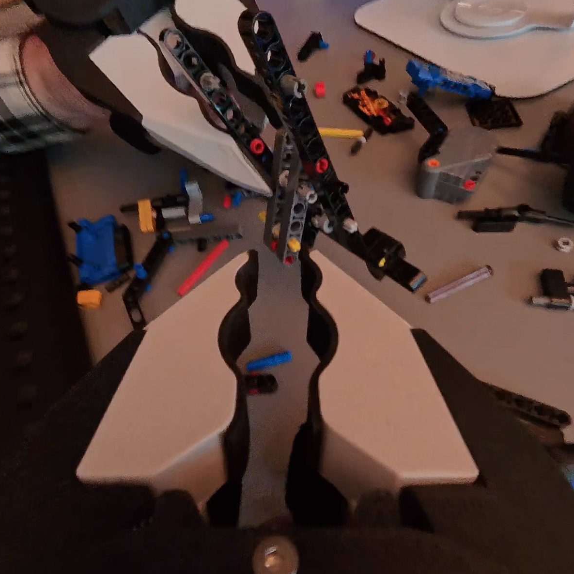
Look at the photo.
**Question:** how far apart the point at (189, 264) and the point at (377, 54)
Measure in cm. A rough figure will do.
**Answer:** 28

**Question:** I'd like the distance from the camera to the point at (361, 488). Measure in cm. A rough figure will do.
**Answer:** 7

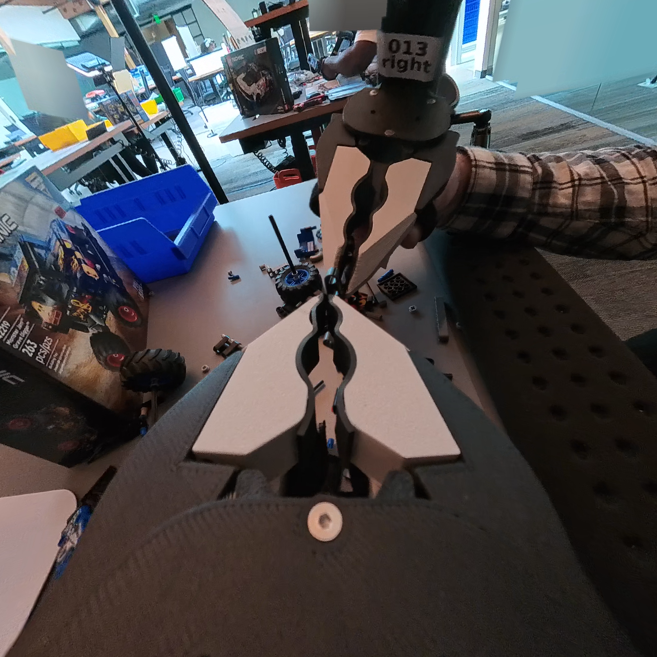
**Question:** how far apart the point at (431, 534) and the point at (634, 585)
Measure in cm. A rough figure will do.
**Answer:** 16

**Question:** I'd like the distance from the camera to the point at (274, 641). Measure in cm. A rough figure will do.
**Answer:** 4

